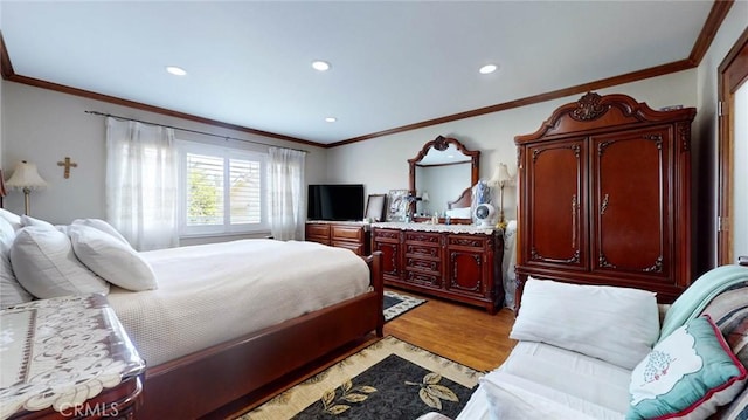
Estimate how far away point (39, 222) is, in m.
1.58
